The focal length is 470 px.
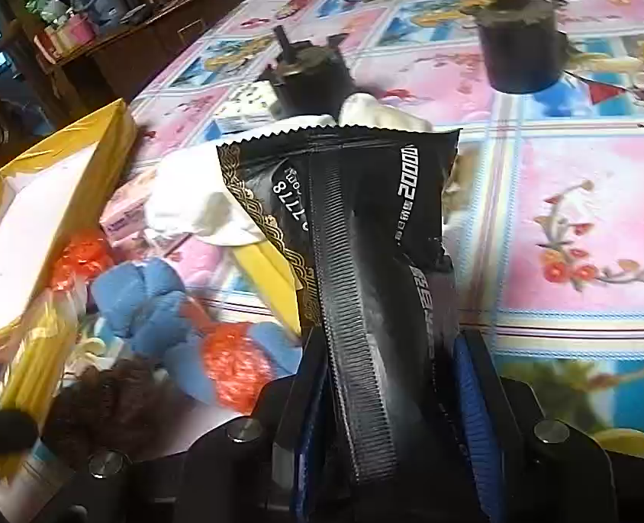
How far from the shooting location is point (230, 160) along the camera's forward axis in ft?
0.46

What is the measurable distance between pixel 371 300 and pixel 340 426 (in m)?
0.03

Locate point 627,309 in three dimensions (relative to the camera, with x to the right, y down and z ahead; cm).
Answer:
(12.8, 2.4, 16.8)

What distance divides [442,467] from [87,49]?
209.6 cm

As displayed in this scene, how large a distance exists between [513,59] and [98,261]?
1.075ft

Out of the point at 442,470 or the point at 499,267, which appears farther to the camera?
the point at 499,267

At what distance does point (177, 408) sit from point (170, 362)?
0.04 metres

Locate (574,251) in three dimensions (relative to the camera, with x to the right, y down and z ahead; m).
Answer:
(0.118, -0.003, 0.199)

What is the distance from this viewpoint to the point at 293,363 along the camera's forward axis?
19.3 cm

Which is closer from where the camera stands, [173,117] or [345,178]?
[345,178]

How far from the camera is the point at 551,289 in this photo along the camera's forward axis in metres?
0.19

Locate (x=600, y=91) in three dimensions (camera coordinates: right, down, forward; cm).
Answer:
(18.9, -11.6, 26.4)

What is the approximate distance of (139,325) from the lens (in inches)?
9.53

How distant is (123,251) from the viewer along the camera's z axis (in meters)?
0.35

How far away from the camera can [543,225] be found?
8.52 inches

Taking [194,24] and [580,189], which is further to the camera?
[194,24]

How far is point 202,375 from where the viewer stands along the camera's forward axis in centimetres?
20.1

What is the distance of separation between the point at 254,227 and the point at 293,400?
15.4 centimetres

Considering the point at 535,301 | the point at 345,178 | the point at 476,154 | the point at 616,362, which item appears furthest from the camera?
the point at 476,154

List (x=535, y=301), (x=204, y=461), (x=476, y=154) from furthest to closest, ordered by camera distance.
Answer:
1. (x=476, y=154)
2. (x=535, y=301)
3. (x=204, y=461)

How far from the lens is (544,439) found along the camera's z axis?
74 mm

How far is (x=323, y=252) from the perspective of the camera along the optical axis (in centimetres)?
11.7

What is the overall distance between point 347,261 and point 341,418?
0.04 m
